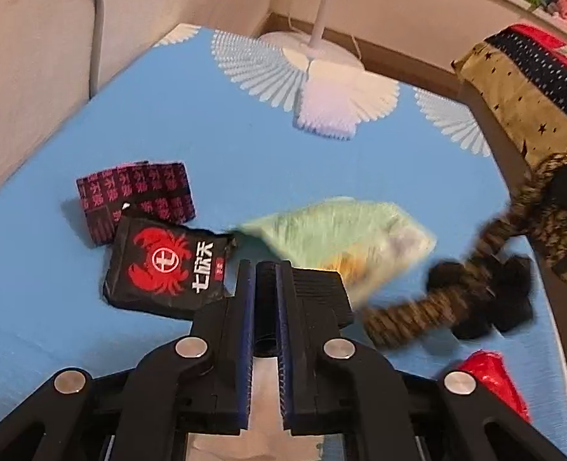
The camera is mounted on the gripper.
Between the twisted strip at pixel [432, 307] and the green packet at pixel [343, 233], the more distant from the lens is the green packet.
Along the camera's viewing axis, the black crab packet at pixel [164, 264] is 239 mm out.
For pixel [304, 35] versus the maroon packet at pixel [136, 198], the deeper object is pixel [304, 35].
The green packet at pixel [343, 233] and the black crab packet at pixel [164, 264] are 116 mm apart.
